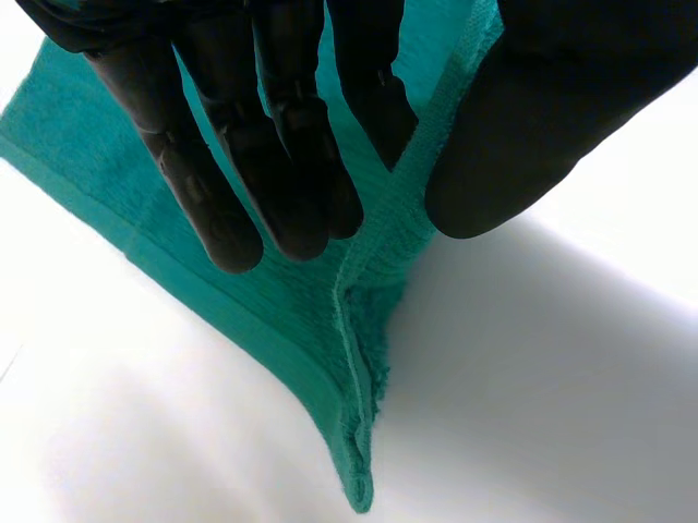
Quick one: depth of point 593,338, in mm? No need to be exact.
approx. 202 mm
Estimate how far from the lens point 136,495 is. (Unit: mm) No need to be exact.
approx. 239 mm
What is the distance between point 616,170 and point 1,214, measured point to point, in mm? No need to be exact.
approx. 391 mm
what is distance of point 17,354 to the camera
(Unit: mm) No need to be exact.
approx. 269 mm
